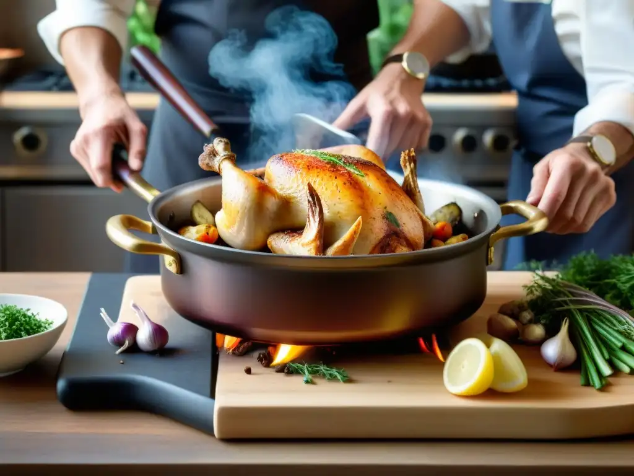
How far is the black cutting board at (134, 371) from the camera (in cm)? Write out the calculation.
Edges: (63, 352), (216, 380)
True span ~ 21.9 cm
Span in pixels = sqrt((216 - 63)**2 + (380 - 352)**2) = 156 px
Focal length ~ 770 px
Distance from the camera = focal length * true span / span in pixels = 770 * 21.9 / 156 = 108.1 cm
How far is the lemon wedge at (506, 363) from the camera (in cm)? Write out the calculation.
Edges: (496, 337), (508, 392)
True span ~ 7.8 cm
Span in pixels = sqrt((508 - 496)**2 + (392 - 337)**2) = 56 px
Distance from the camera = focal length * true span / span in pixels = 770 * 7.8 / 56 = 107.2 cm
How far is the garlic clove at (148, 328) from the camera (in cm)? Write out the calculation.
Edges: (131, 305), (169, 337)
True span ~ 7.6 cm
Span in pixels = sqrt((169 - 131)**2 + (337 - 305)**2) = 50 px
Distance from the camera = focal length * true span / span in pixels = 770 * 7.6 / 50 = 117.0 cm
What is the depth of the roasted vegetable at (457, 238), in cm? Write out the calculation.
Edges: (444, 242), (468, 236)
True span ~ 4.1 cm
Span in pixels = sqrt((468 - 444)**2 + (242 - 236)**2) = 25 px
Distance from the camera = focal length * true span / span in pixels = 770 * 4.1 / 25 = 126.3 cm
